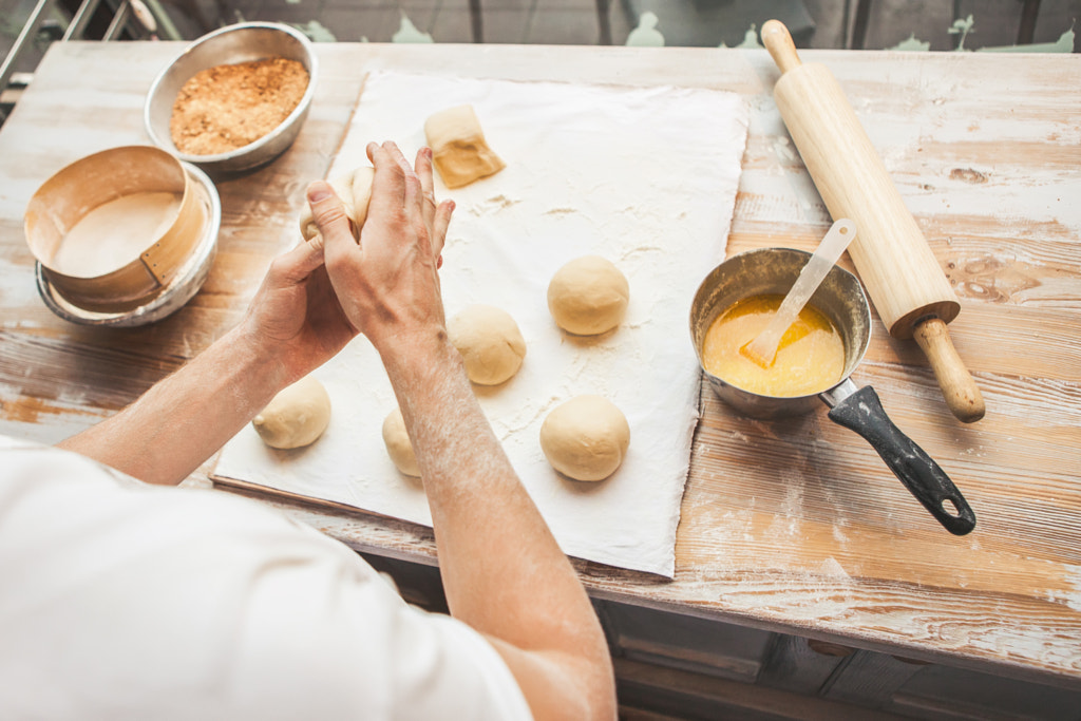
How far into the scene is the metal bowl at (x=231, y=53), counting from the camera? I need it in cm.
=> 87.5 centimeters
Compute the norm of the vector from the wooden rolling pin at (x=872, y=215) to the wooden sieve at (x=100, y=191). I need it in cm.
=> 72.4 centimeters
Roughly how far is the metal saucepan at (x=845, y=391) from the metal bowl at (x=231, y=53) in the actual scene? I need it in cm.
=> 74.1 centimeters
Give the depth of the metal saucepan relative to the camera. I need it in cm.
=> 58.3 centimeters
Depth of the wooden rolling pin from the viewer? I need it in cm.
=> 68.9 centimeters
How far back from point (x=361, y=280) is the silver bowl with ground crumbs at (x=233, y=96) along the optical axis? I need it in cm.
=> 31.2 centimeters
